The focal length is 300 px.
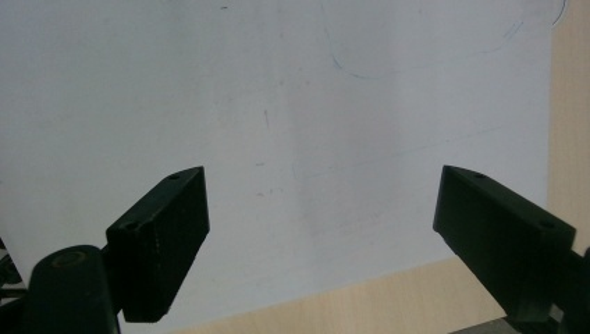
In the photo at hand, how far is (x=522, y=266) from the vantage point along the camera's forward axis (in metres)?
0.068

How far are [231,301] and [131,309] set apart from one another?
239 millimetres

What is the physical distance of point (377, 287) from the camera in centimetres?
31.0

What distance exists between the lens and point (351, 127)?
0.868 feet

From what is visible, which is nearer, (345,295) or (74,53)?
(74,53)

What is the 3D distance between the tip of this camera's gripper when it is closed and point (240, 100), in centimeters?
15.7

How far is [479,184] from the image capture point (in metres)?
0.084

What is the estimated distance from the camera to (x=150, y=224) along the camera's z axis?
0.220 feet

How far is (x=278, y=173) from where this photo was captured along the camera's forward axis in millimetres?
266

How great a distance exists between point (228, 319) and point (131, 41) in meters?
0.260

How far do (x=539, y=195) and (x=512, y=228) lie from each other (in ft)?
1.017

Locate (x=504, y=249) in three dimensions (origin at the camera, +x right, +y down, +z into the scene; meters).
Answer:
(0.051, 0.020, 0.073)

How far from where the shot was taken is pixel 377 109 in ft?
0.867

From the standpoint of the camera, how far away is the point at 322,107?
0.844 feet

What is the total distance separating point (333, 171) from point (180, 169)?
0.132m

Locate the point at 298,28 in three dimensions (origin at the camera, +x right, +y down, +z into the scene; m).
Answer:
(0.003, -0.110, 0.240)

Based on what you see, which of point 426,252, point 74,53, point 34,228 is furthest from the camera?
point 426,252

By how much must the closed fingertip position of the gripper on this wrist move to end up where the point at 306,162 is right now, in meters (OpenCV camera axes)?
(0.002, -0.011, 0.154)

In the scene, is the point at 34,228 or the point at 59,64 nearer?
the point at 59,64

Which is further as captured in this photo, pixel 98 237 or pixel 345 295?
pixel 345 295

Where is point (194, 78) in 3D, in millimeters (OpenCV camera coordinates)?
(-79, -69, 238)

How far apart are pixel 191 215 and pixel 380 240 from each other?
0.799 feet

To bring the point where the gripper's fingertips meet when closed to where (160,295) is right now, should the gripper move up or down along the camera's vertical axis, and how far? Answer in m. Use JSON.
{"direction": "down", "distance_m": 0.024}

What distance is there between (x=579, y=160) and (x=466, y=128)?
0.449 feet

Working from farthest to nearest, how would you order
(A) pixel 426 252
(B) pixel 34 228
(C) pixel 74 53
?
(A) pixel 426 252 → (B) pixel 34 228 → (C) pixel 74 53

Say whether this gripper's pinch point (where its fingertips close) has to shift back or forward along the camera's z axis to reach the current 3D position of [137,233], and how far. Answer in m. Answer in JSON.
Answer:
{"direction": "back", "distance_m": 0.048}

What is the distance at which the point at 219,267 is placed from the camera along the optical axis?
279 mm
